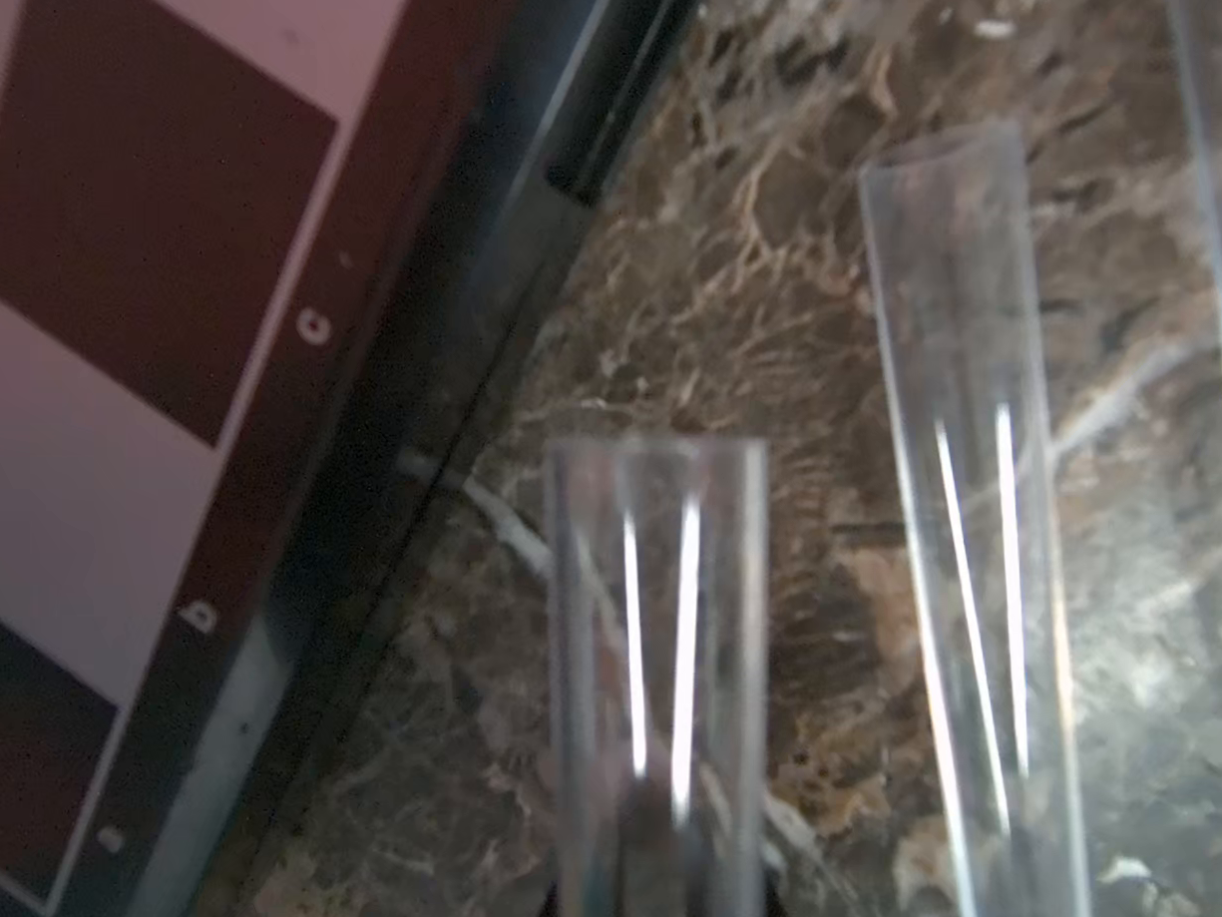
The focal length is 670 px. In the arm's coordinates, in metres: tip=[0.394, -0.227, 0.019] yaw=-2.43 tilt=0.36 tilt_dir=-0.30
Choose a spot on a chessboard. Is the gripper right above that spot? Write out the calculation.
Chessboard: at (80, 113)
Spot straight below the gripper: (656, 830)
Error right in the picture: about -0.047 m
Error up in the picture: about 0.084 m
Picture right, in the arm's axes = (cos(yaw), sin(yaw)) = (cos(-2.43), sin(-2.43)) = (-0.757, -0.653)
Picture up, in the arm's axes = (-sin(yaw), cos(yaw)) = (0.653, -0.757)
Move = error right * picture right + error up * picture up = -0.047 * (-0.757, -0.653) + 0.084 * (0.653, -0.757) = (0.090, -0.033) m
Target = tip + move = (0.394, -0.227) + (0.090, -0.033) = (0.484, -0.260) m
Distance to move = sqrt(0.090^2 + (-0.033)^2) = 0.096 m
Lined up (within 0.02 m)? 0.096 >= 0.02, so no
